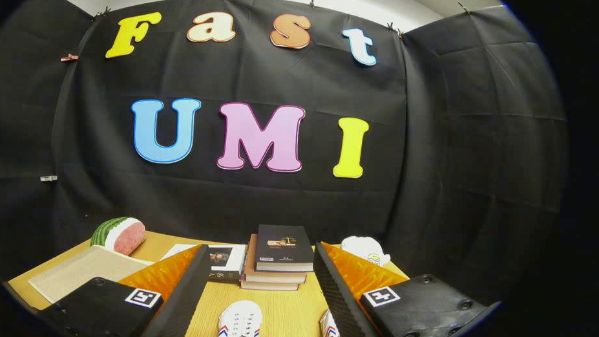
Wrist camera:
Can you see whether the surface at (84, 175) or the watermelon-slice toy is farther from the camera?

the surface at (84, 175)

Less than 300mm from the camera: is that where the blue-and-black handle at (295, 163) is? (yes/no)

not in the image

Estimate the distance that separates the surface at (327, 43) and the wooden table at (274, 312).

1258mm

Say the depth of the surface at (110, 119).

692mm

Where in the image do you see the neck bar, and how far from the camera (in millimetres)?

no neck bar in this image

